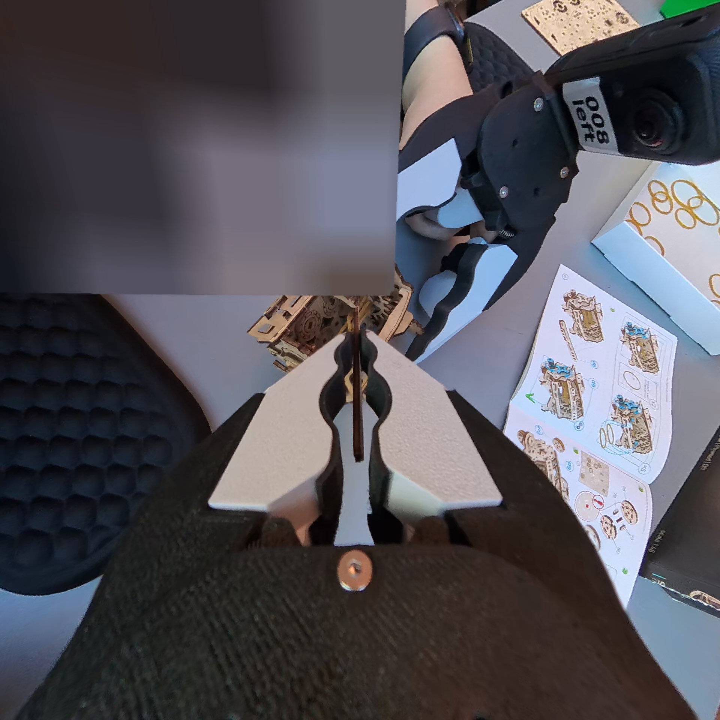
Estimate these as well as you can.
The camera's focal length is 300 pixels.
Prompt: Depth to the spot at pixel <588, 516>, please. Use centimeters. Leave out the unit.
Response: 23.5

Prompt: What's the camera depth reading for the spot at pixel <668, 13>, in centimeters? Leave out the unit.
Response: 44.3

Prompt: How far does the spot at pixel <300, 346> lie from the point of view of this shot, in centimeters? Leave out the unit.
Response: 15.3

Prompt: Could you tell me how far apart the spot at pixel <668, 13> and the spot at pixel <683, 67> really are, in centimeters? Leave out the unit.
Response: 64.1

